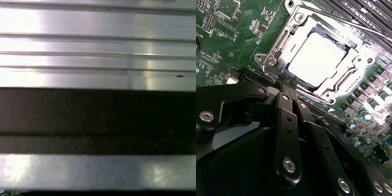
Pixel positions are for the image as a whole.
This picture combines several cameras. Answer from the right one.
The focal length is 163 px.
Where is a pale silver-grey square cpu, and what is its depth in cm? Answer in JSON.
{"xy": [320, 58], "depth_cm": 15.2}
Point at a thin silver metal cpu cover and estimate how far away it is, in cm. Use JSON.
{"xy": [336, 84], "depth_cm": 16.8}
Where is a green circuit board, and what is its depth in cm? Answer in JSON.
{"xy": [223, 41], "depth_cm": 15.5}
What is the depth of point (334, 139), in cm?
10.4
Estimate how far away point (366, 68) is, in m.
0.163
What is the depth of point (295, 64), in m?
0.156
